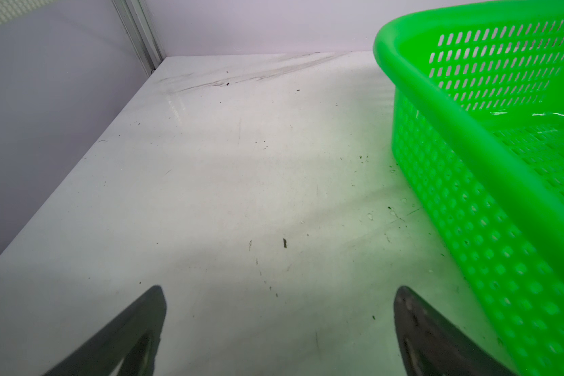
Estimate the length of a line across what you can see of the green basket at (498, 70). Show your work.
Real size: about 22.0 cm
Opposite edges: (492, 2), (492, 323)
Size in pixels = 323 - 2 = 321 px
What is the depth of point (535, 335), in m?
0.107
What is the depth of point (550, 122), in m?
0.231
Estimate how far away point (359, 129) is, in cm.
24.9
